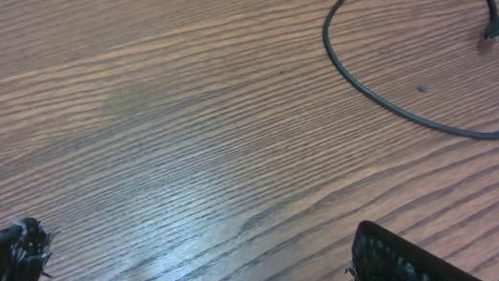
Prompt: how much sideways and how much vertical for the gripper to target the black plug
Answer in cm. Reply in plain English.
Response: 23.8 cm to the right and 3.6 cm up, then it's aligned.

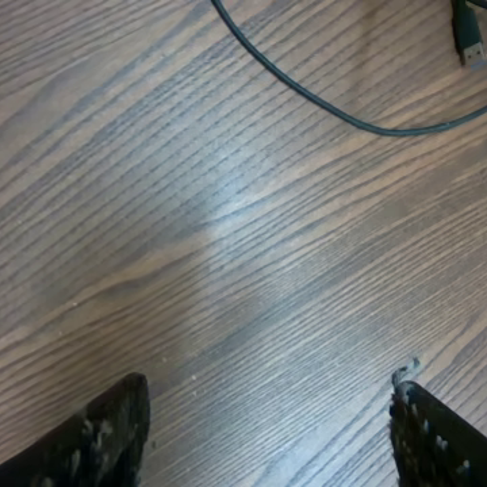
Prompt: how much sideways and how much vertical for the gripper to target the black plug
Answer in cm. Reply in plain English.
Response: 13.4 cm to the right and 7.4 cm up, then it's aligned.

